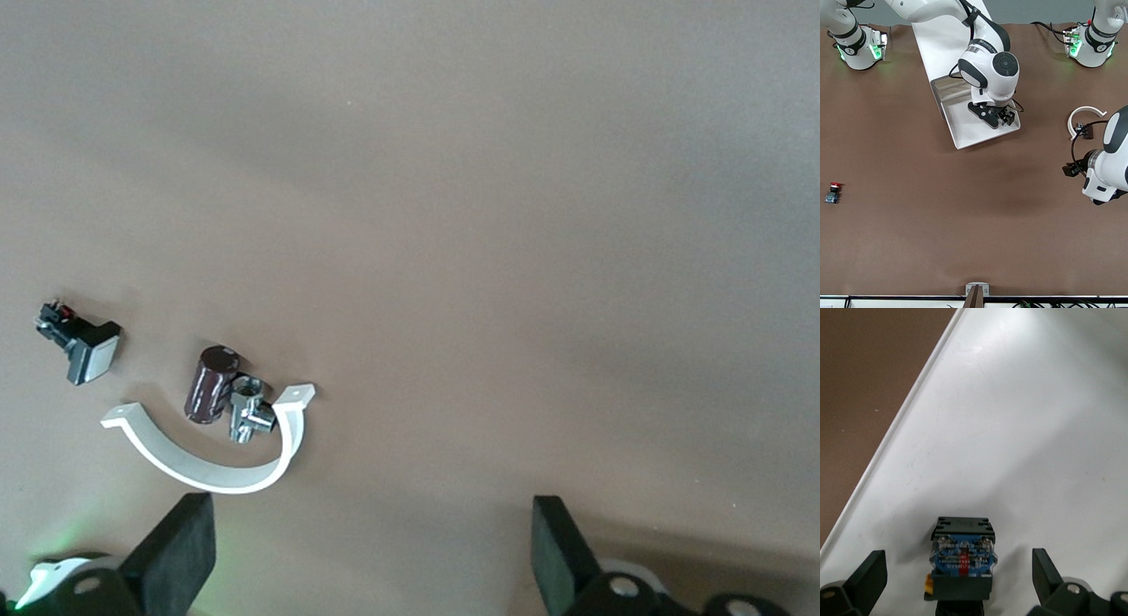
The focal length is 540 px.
Q1. dist the spot at pixel (745, 169) to the spot at pixel (416, 105) in cm? A rough figure will do.
A1. 18cm

Q2. Compute the depth of the small black switch located at (83, 350) in camera coordinates. [cm] A rough figure will do.
A2. 41cm

Q3. What is the true 3D distance from the spot at pixel (384, 525) to the small black switch located at (83, 350) in cm? A rough figure will do.
A3. 29cm

Q4. Please estimate how far the spot at pixel (215, 255) lies from the spot at pixel (585, 409). [cm] A rough figure will do.
A4. 28cm

Q5. the spot at pixel (384, 525) vs the spot at pixel (585, 409), which is further away
A5. The spot at pixel (384, 525)

